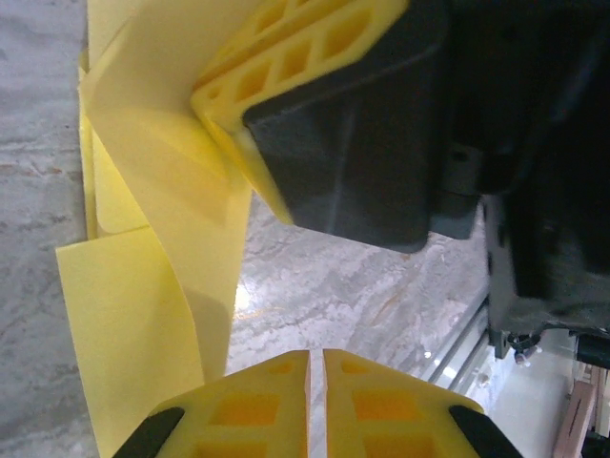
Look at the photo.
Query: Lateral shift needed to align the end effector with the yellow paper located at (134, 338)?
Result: 4.6 centimetres to the left, approximately.
